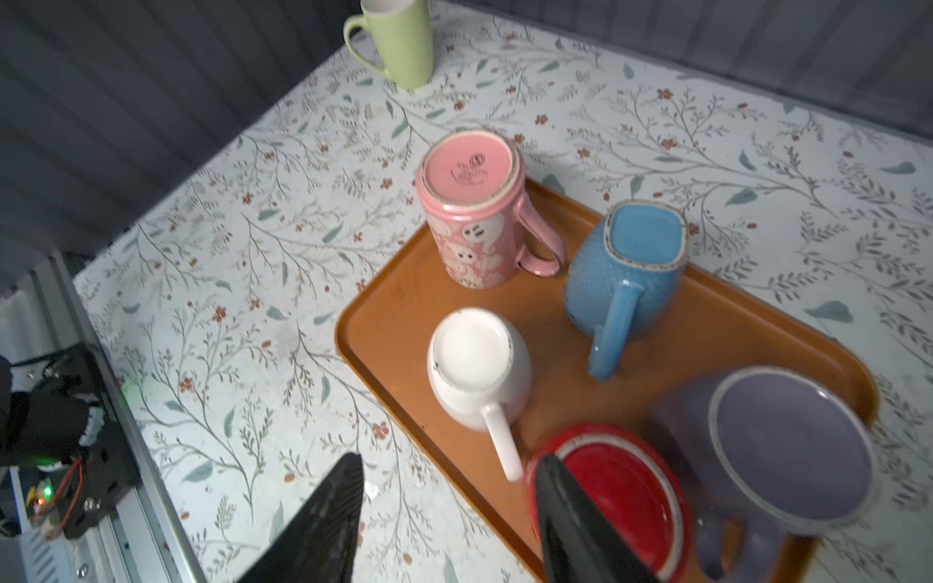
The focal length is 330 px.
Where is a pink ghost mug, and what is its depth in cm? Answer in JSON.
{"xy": [481, 211], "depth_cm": 23.4}
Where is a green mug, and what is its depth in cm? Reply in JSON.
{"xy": [396, 21], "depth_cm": 40.1}
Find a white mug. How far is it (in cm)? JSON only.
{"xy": [477, 351], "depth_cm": 20.7}
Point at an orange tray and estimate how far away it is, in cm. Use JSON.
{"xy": [717, 331], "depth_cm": 27.8}
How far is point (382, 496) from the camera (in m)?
0.279
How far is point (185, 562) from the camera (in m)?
0.287
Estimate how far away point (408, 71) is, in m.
0.461
